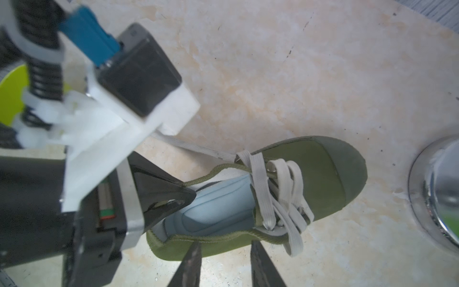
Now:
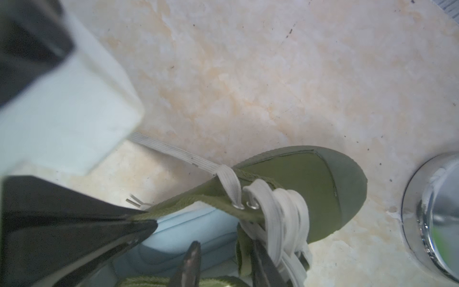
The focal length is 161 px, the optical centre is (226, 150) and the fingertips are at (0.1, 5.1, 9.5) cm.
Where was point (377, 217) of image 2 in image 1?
[385, 198]
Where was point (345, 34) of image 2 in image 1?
[336, 48]
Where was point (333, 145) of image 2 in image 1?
[335, 137]
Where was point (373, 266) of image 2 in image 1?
[385, 244]
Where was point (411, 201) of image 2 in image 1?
[416, 182]
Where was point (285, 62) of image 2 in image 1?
[287, 75]
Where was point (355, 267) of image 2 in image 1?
[367, 244]
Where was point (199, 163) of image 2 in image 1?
[223, 157]
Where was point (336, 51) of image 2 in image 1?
[329, 62]
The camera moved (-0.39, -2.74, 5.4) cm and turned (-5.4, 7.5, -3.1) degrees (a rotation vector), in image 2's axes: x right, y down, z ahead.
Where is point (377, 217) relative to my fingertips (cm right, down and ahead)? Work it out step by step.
In image 1: (385, 198)
Lens distortion: small
Corrected for the turn = (385, 198) rotated by (5.4, -7.5, 3.1) degrees = (343, 185)
Disparity in x = 343 - 377 = -34 px
Pixels from centre = 343 - 226 = 117 px
Depth = (focal length · move right - pixels from centre · move ahead) / disparity = (161 · (-0.39) - 117 · 5.4) / (-34) = (-62.79 - 631.8) / (-34) = -694.59 / (-34) = 20.4 cm
Right of the camera ≈ 19.2 cm
Down from the camera ≈ 7.9 cm
Offset = (right, down, depth) - fingertips = (19.2, 7.9, 20.4) - (0.1, 5.1, 9.5) = (19.1, 2.8, 10.9) cm
If I closed now, would that point be between the fingertips? no
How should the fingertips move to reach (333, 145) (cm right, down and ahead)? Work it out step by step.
In image 1: (335, 137)
Lens distortion: small
Corrected for the turn = (335, 137) rotated by (5.4, -7.5, 3.1) degrees = (308, 128)
Disparity in x = 308 - 333 = -25 px
Pixels from centre = 308 - 226 = 82 px
Depth = (focal length · move right - pixels from centre · move ahead) / disparity = (161 · (-0.39) - 82 · 5.4) / (-25) = (-62.79 - 442.8) / (-25) = -505.59 / (-25) = 20.2 cm
Right of the camera = (x - centre x) · depth / focal length = (333 - 226) · 20.2 / 161 = 13.4 cm
Down from the camera = (y - centre y) · depth / focal length = (145 - 150) · 20.2 / 161 = -0.6 cm
Offset = (right, down, depth) - fingertips = (13.4, -0.6, 20.2) - (0.1, 5.1, 9.5) = (13.3, -5.7, 10.7) cm
If I closed now, would that point be between the fingertips? no
